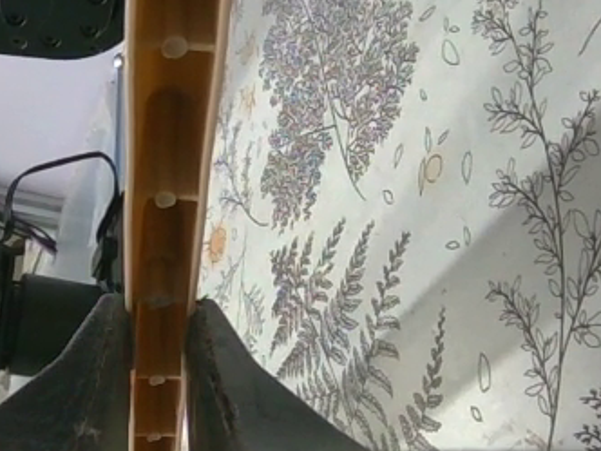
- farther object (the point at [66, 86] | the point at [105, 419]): point at [66, 86]
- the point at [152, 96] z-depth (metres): 0.103
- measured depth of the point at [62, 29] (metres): 0.235
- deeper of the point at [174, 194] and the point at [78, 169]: point at [78, 169]
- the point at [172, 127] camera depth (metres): 0.107
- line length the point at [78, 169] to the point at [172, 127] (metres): 0.650
